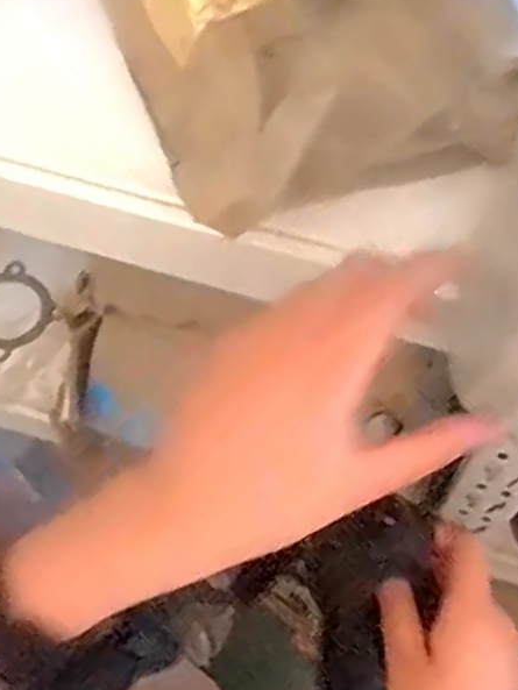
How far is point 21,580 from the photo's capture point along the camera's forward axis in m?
0.320

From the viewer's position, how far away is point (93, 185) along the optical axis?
43.0 centimetres

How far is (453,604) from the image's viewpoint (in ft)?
1.222

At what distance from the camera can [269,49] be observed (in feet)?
1.247

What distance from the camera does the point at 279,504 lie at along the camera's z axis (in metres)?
0.299

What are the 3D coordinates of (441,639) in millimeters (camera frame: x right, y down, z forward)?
(82, 132, 371)

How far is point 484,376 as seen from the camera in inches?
15.98

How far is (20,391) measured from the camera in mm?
788

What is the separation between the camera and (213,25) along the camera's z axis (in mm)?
388

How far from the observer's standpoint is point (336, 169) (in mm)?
378

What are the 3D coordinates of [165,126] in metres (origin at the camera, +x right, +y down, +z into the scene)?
(-0.043, -0.101, 0.418)

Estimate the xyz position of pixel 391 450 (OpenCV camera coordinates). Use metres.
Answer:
(0.048, 0.039, 0.305)
